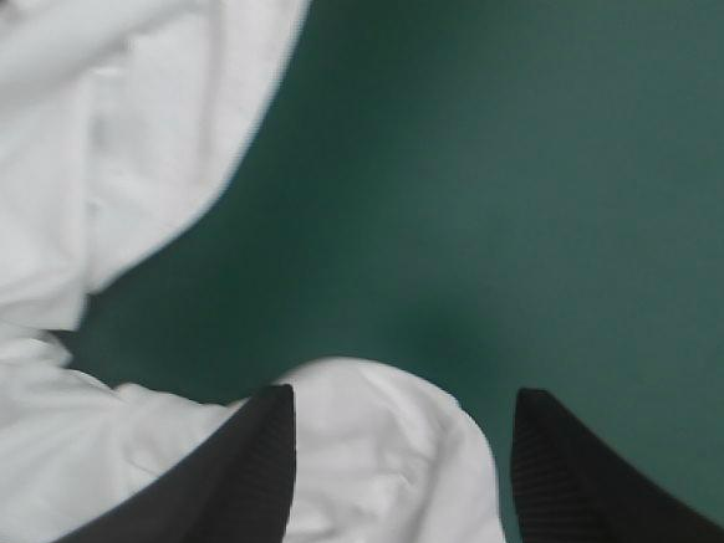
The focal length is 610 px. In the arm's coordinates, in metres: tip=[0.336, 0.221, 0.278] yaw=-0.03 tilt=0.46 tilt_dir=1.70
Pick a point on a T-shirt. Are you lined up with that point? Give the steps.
T-shirt: at (137, 149)
Where the gripper would land: (426, 369)
Error right in the picture: about -0.148 m
Error up in the picture: about 0.109 m
Picture right, in the arm's axes = (cos(yaw), sin(yaw)) = (cos(-0.03), sin(-0.03)) = (1.000, -0.030)
Picture up, in the arm's axes = (-sin(yaw), cos(yaw)) = (0.030, 1.000)
Move = error right * picture right + error up * picture up = -0.148 * (1.000, -0.030) + 0.109 * (0.030, 1.000) = (-0.145, 0.113) m
Goal = tip + move = (0.336, 0.221) + (-0.145, 0.113) = (0.191, 0.334) m
Length of the move = sqrt((-0.145)^2 + 0.113^2) = 0.184 m
Lined up (within 0.02 m)? 0.184 >= 0.02, so no
